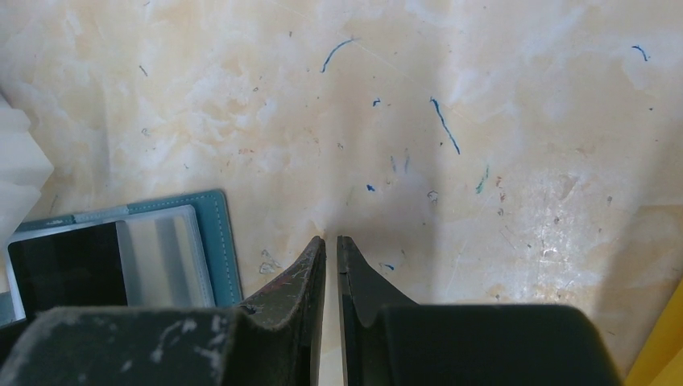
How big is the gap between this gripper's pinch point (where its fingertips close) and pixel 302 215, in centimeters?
2.0

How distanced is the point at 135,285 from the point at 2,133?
0.369 feet

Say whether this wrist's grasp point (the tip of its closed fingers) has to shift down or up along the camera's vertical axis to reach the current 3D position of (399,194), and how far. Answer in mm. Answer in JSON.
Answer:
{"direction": "up", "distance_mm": 21}

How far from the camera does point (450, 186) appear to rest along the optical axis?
0.14 meters

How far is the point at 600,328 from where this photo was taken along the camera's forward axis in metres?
0.03

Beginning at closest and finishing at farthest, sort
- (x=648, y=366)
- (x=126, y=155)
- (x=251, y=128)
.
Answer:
1. (x=648, y=366)
2. (x=251, y=128)
3. (x=126, y=155)

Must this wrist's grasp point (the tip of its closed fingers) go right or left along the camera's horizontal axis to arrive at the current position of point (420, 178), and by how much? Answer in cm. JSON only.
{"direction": "right", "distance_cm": 3.5}

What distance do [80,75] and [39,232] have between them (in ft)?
0.29

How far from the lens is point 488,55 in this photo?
129 millimetres

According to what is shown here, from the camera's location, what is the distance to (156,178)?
18.1 centimetres

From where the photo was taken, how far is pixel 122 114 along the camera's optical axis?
0.603 feet

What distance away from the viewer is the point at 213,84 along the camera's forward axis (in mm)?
165

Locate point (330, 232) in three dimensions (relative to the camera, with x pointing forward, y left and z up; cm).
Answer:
(15.4, 0.5, -1.7)

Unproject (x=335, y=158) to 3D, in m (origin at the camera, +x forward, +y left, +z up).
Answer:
(0.150, 0.003, 0.016)

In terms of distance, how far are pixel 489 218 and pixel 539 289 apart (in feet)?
0.11

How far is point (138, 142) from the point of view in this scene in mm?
182

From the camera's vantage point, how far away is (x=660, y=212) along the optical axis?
0.384ft

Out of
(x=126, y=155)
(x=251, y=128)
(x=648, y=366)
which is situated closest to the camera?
(x=648, y=366)

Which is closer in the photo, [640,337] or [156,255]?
[640,337]

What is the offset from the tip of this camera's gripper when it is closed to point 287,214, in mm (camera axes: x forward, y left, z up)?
(11, 21, 12)

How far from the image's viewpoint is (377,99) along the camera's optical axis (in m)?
0.14

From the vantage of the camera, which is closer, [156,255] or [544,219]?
[544,219]

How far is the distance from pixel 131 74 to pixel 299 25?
96 millimetres

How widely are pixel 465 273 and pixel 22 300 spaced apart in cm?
21.2

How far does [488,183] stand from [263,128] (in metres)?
0.10

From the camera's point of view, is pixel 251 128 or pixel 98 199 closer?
pixel 251 128

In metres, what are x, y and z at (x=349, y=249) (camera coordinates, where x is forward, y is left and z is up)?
(0.125, -0.003, -0.020)
